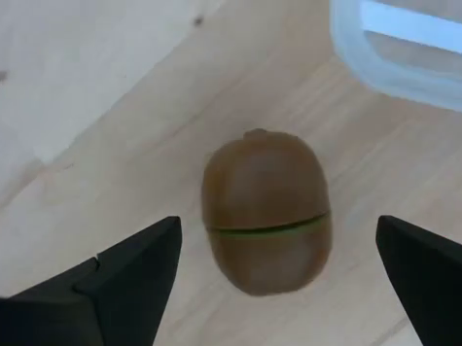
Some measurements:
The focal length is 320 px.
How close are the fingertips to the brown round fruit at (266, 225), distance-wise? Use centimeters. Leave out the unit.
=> 0.6
